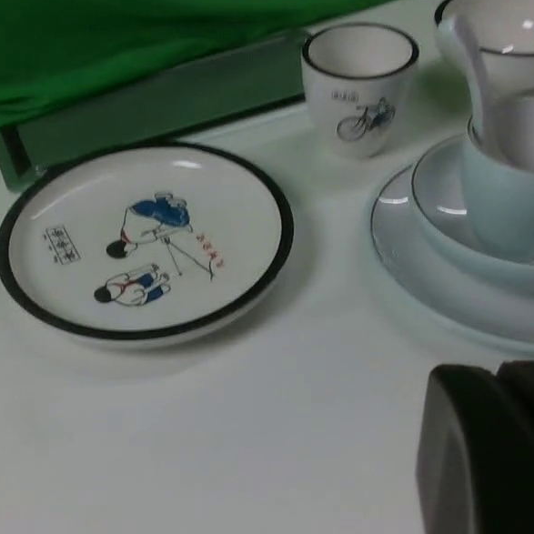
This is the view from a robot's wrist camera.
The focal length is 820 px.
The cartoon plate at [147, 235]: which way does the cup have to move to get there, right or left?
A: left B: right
A: left
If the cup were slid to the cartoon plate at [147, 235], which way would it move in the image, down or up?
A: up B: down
B: down
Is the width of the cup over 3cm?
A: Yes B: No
A: Yes
